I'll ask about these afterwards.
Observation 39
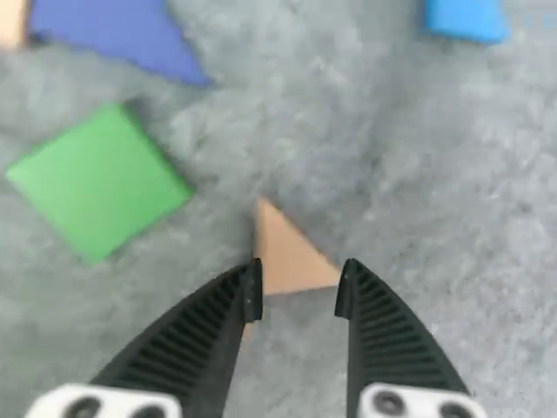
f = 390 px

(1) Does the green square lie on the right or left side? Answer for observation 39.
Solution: left
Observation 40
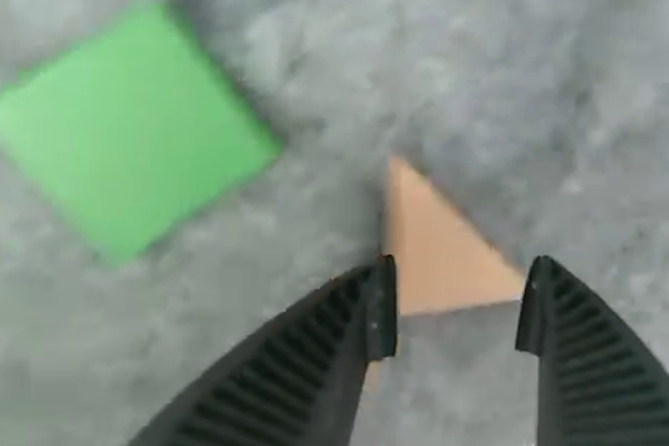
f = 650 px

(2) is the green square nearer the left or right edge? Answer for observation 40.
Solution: left
